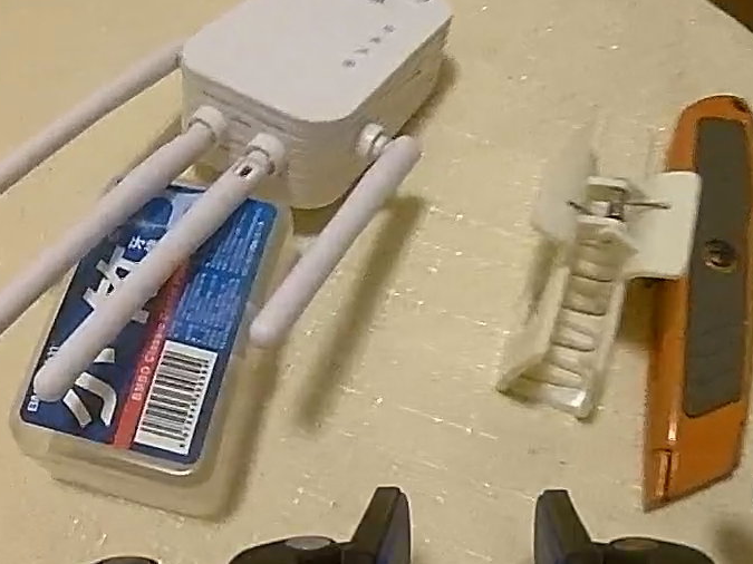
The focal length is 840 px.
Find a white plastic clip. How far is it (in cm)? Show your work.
Position in the image: (609, 227)
Endpoints: (553, 406), (628, 180)
Size in pixels = √((628 - 553)² + (406 - 180)²) = 238 px
True size ≈ 6.6 cm
Distance = focal length · true size / size in pixels = 840 · 6.6 / 238 = 23.3 cm
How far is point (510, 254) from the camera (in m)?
0.258
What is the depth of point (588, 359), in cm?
23.1
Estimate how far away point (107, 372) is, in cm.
18.8
